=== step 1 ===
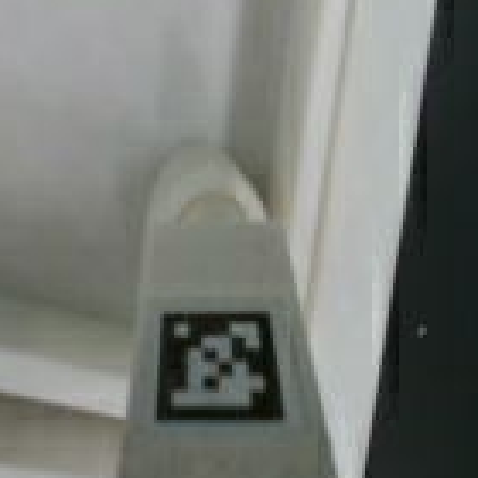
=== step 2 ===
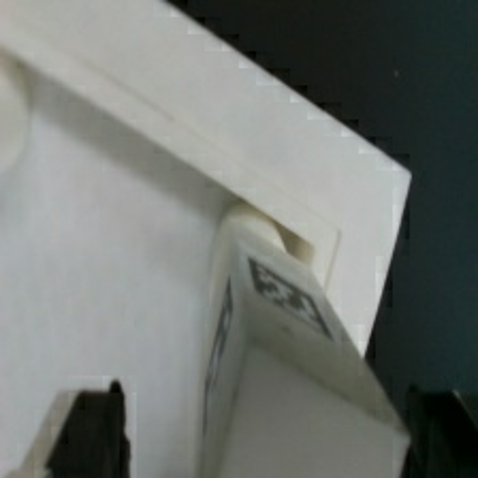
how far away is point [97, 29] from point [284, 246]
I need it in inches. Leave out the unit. 3.2
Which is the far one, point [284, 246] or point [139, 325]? point [139, 325]
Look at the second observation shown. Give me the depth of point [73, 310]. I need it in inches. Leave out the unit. 6.1
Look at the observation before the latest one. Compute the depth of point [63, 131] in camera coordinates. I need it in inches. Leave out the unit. 6.0
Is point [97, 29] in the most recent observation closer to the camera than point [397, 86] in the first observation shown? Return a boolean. True
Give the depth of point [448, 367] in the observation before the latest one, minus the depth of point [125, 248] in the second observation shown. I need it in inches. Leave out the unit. 1.5
